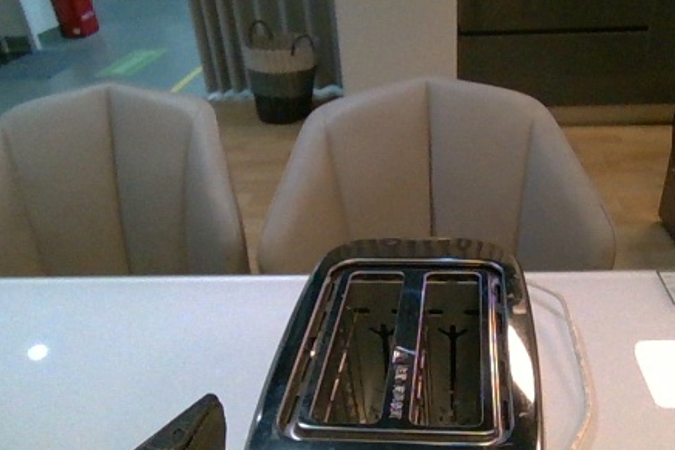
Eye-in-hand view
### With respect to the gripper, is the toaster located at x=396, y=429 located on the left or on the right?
left

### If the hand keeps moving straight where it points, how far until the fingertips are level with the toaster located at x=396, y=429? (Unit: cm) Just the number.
15.6

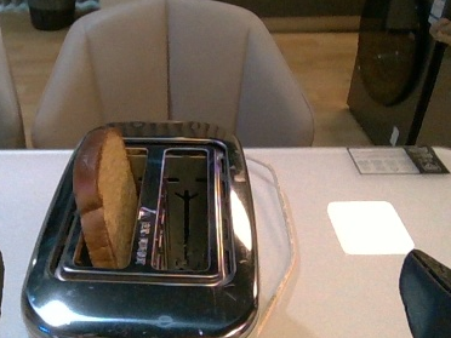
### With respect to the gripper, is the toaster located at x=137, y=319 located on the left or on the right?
left

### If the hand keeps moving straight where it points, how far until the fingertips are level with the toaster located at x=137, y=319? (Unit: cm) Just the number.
11.7

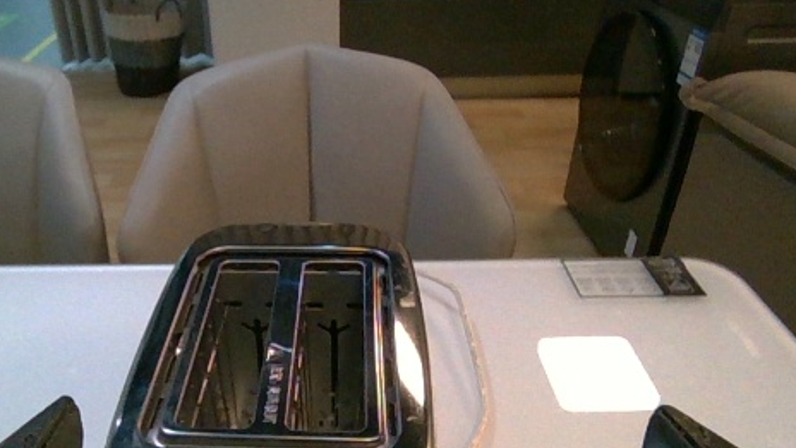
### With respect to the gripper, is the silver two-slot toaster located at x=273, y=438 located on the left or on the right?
left

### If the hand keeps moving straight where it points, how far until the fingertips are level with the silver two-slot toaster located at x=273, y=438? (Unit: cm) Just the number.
15.3

